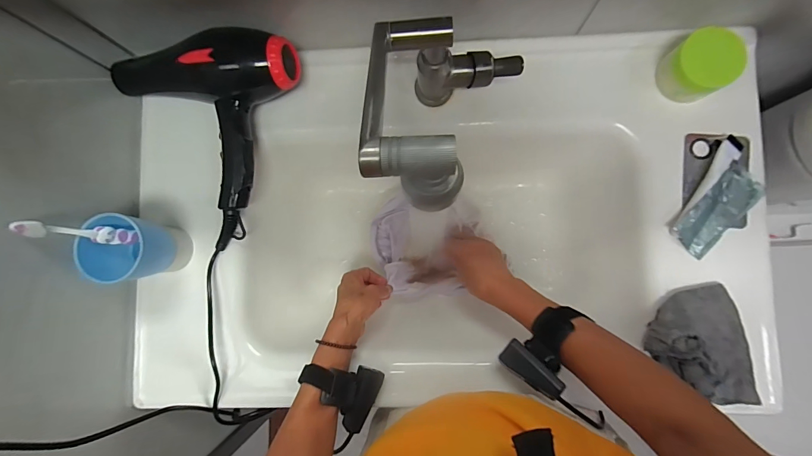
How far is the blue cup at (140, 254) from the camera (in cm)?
44.1
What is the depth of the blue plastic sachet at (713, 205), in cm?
45.2
